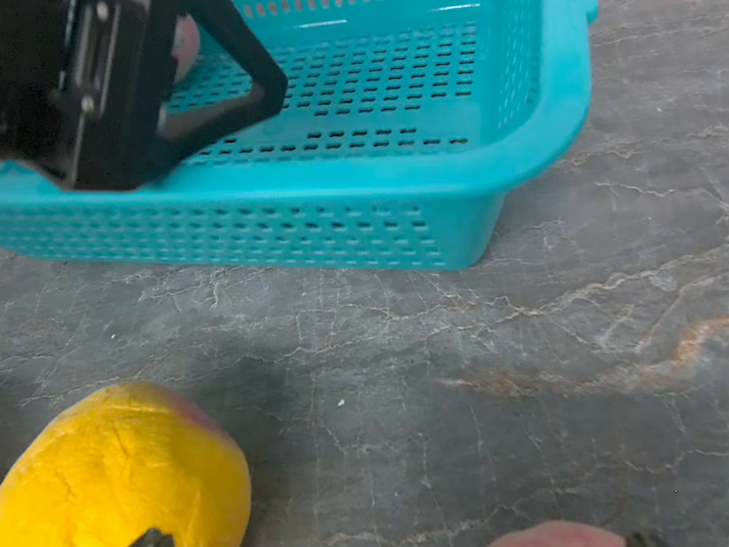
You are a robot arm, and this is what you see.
Distance of the basket at pixel (x=396, y=226) from the lens (m)? Use a full sentence.
The basket at pixel (x=396, y=226) is at a depth of 0.182m.
Distance of pixel (x=199, y=355) from the lens (m)? Use a full sentence.
Pixel (x=199, y=355) is at a depth of 0.241m.
Distance of pixel (x=458, y=445) from the lens (m)? Use a full sentence.
Pixel (x=458, y=445) is at a depth of 0.185m.
Distance of pixel (x=378, y=428) from the lens (m)? Use a full sentence.
Pixel (x=378, y=428) is at a depth of 0.197m.
Distance of pixel (x=3, y=500) from the lens (m)? Use a full sentence.
Pixel (x=3, y=500) is at a depth of 0.151m.
Distance of pixel (x=659, y=305) from the lens (m)? Use a full sentence.
Pixel (x=659, y=305) is at a depth of 0.187m.
